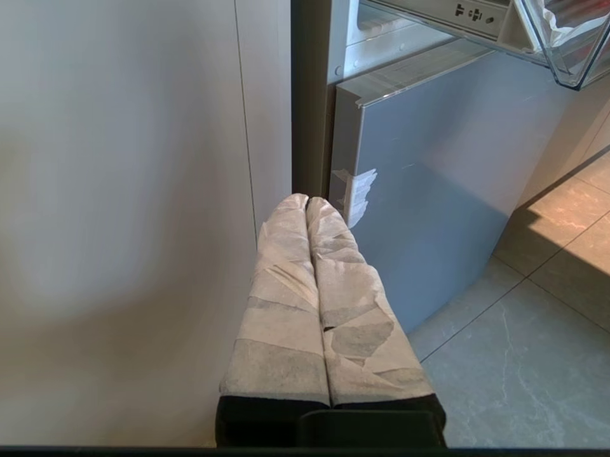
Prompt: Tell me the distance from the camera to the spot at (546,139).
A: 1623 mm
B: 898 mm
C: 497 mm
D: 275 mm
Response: B

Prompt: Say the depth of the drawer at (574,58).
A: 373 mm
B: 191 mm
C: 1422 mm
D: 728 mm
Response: A

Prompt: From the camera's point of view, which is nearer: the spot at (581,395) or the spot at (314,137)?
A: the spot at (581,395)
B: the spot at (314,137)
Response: B

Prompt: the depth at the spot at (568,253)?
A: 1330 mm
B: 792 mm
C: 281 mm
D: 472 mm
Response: A

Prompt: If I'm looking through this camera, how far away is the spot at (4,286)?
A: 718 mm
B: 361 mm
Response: B

